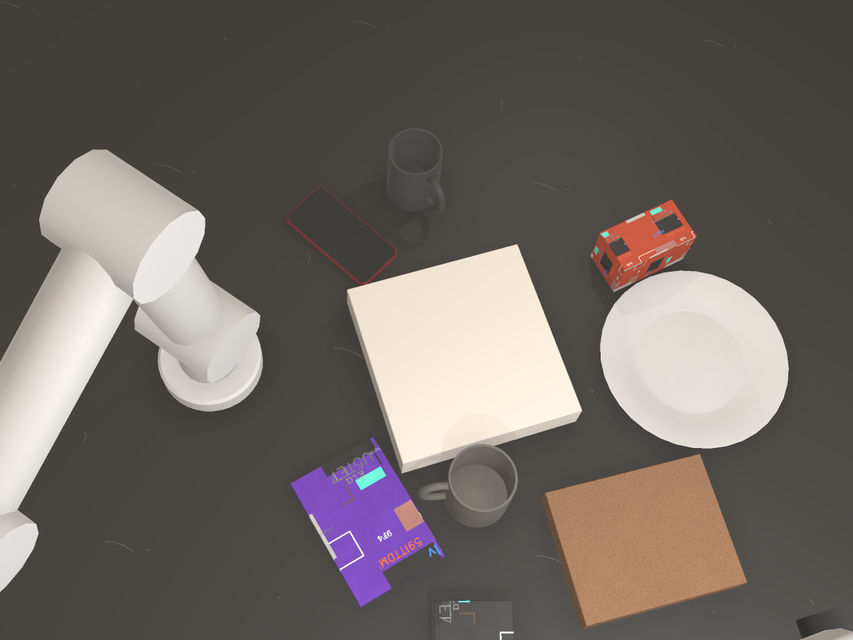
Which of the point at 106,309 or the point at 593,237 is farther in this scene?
the point at 593,237

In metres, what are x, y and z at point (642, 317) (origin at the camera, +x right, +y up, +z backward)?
(0.306, 0.004, -1.561)

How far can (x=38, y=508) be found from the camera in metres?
1.417

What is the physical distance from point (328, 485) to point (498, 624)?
0.281m

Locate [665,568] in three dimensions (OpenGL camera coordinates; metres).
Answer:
(0.303, -0.314, -1.396)

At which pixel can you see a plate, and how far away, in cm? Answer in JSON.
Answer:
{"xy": [694, 359], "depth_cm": 154.5}

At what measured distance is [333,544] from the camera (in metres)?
1.409

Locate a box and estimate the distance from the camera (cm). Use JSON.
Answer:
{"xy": [642, 540], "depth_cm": 140.8}

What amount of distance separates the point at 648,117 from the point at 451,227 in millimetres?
366

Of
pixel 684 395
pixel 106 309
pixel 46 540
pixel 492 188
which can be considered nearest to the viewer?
pixel 106 309

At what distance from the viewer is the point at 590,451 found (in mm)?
1488

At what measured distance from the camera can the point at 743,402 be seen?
151.9 cm

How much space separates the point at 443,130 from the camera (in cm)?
167.3

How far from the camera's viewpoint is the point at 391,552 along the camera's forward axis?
141.0cm

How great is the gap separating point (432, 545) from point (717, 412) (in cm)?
43.5

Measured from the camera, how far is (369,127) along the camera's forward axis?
166.7cm

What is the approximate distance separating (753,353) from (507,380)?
362 mm

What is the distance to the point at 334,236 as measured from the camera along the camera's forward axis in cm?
158.4

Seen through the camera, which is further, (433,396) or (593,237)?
(593,237)
